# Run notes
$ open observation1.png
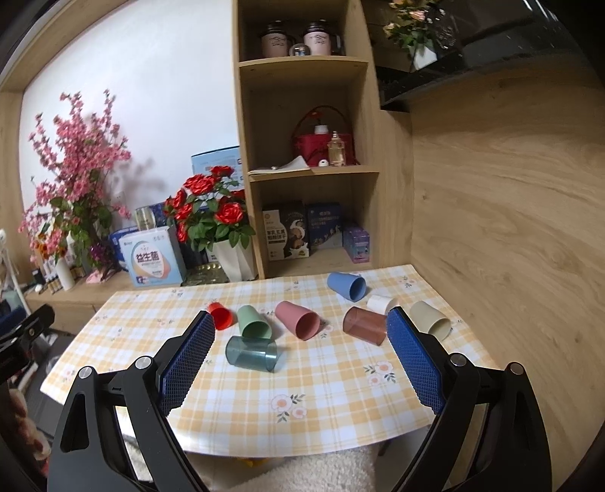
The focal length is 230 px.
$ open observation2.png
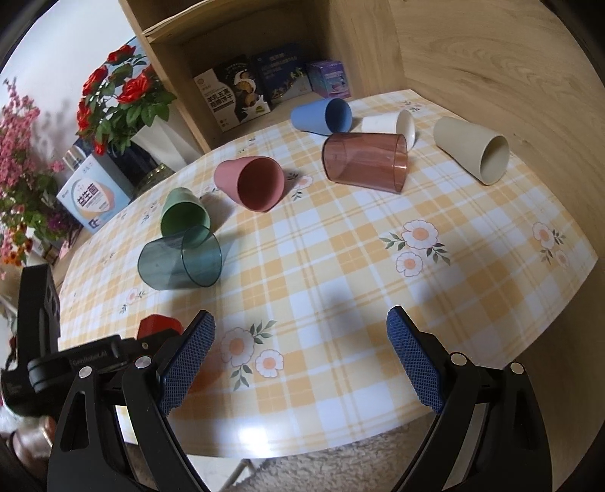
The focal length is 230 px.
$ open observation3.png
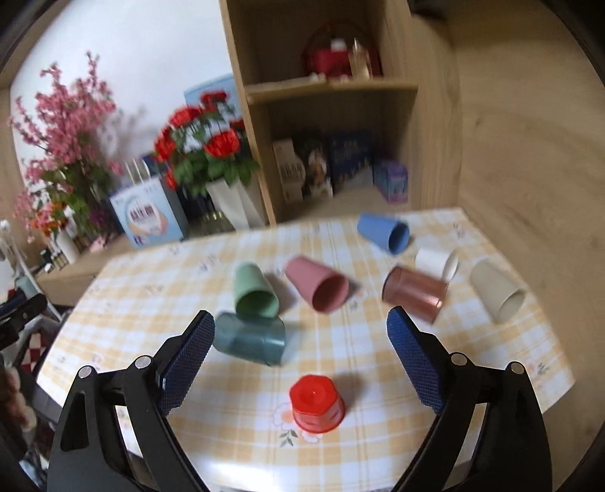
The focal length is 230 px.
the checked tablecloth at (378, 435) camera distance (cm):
19.7
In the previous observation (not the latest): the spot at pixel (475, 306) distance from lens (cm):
15.7
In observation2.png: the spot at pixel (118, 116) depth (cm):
33.2
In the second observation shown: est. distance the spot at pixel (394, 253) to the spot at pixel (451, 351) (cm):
10.7
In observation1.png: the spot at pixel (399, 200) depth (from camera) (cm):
72.5
